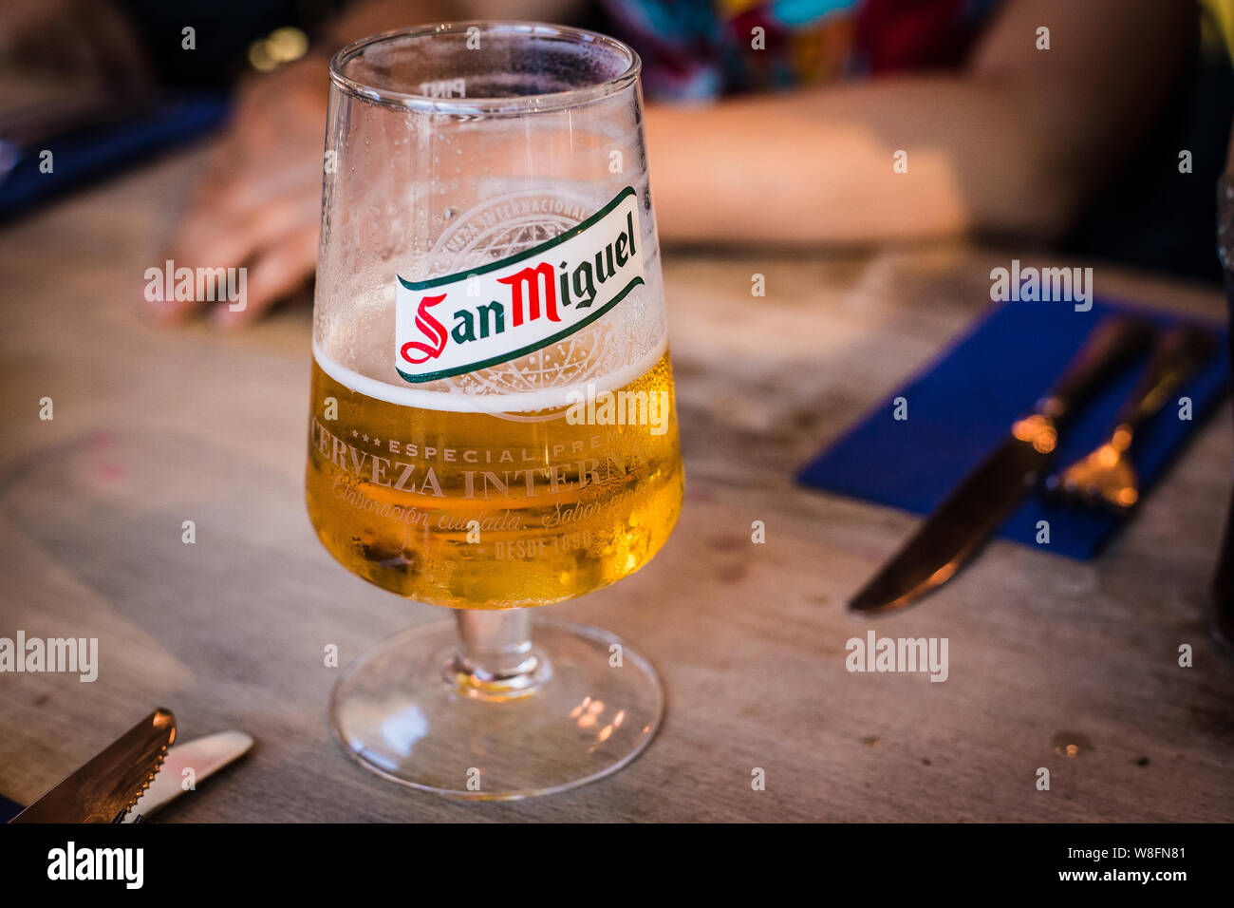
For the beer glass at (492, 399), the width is 9.3 centimeters.
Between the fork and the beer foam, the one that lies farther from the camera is the fork.
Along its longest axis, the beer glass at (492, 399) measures 20.0 centimeters.
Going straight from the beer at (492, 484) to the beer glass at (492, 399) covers 2.2 centimeters.
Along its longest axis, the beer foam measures 8.2 centimeters.
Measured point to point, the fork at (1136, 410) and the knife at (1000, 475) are 6.9 centimeters apart.
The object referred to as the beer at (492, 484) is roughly 9.7 centimeters long.
